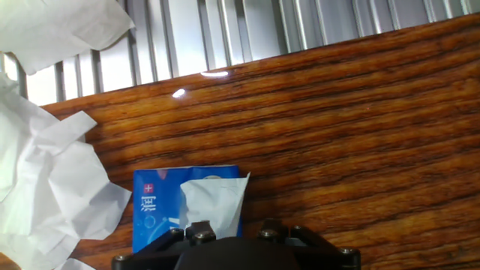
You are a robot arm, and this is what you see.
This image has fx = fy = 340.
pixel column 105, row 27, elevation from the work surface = 2.3 centimeters.
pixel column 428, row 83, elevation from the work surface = 0.0 centimeters.
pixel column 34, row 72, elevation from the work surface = 0.0 centimeters.
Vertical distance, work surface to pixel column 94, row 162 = 2.5 centimeters.
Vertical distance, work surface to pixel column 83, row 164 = 2.7 centimeters.
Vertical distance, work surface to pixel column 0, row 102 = 2.7 centimeters.
